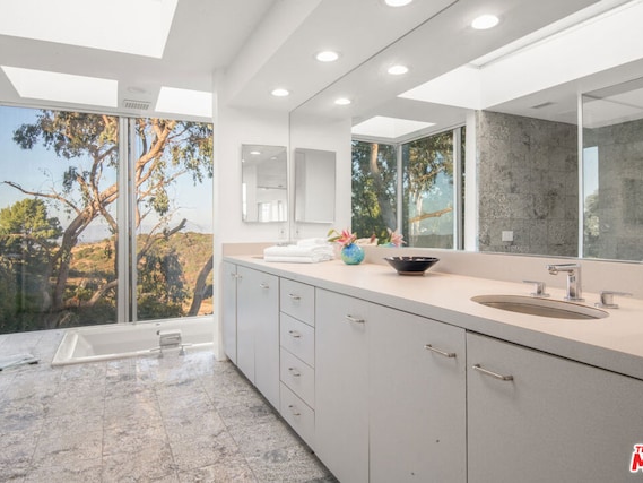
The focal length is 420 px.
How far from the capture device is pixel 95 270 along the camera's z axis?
4.26m

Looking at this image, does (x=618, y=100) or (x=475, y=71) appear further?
(x=475, y=71)

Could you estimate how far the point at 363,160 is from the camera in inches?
101

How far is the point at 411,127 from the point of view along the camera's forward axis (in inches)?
85.7

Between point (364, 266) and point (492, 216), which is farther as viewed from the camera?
point (364, 266)

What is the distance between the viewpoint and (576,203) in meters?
1.40

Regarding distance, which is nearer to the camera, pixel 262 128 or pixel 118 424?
pixel 118 424

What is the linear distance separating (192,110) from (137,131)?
0.65 metres

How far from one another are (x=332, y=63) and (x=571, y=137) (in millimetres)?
1495

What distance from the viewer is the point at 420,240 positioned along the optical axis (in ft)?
7.17

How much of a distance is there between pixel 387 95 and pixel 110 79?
2396 millimetres

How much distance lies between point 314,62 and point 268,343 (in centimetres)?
165

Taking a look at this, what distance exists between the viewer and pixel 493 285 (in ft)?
5.27

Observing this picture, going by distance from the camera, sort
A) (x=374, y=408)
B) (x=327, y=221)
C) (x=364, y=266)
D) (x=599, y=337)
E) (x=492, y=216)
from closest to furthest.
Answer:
(x=599, y=337)
(x=374, y=408)
(x=492, y=216)
(x=364, y=266)
(x=327, y=221)

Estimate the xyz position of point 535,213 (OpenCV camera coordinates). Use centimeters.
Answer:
(79, -10, 154)

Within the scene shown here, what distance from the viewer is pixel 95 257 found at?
424 centimetres

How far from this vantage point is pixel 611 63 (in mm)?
1314

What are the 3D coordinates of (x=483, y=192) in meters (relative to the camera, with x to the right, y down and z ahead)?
(0.70, -0.21, 1.80)

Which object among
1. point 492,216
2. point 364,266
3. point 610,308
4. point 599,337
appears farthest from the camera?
point 364,266

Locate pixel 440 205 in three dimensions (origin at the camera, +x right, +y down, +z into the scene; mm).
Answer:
(573, -175, 2008)

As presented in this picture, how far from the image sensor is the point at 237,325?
292cm

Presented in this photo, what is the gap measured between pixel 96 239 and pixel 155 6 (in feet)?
7.75

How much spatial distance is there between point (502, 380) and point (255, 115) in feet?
9.96
